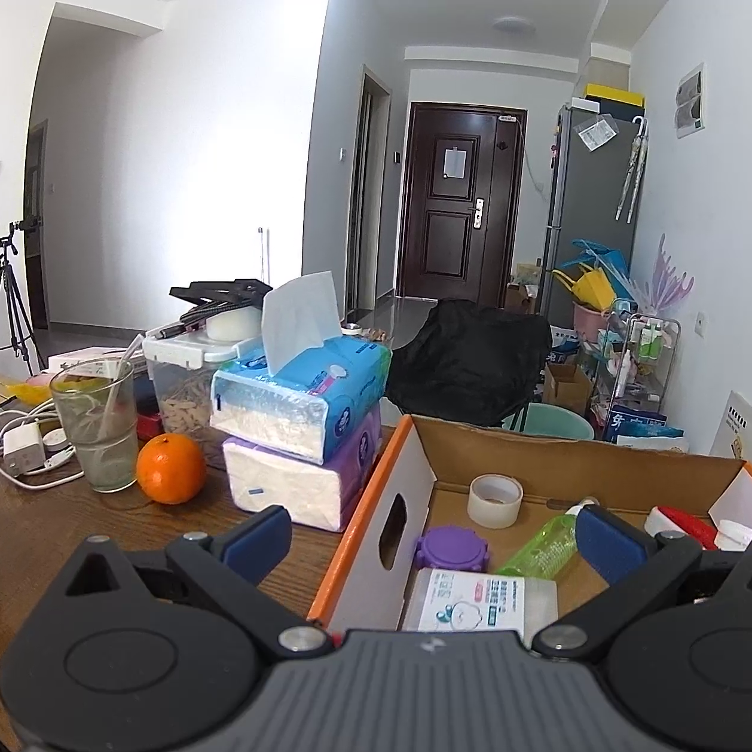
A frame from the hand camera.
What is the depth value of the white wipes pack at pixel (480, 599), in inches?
Approximately 9.1 inches.
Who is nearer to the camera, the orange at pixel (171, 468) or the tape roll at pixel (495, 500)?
The orange is closer to the camera.
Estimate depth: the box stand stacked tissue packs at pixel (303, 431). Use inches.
Approximately 11.8 inches.
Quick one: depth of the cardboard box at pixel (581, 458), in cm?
Around 36.9 centimetres.
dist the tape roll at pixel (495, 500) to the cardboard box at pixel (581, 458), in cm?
About 8.3 centimetres, straight-line.
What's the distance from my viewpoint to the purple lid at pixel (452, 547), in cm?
30.6 centimetres or so.
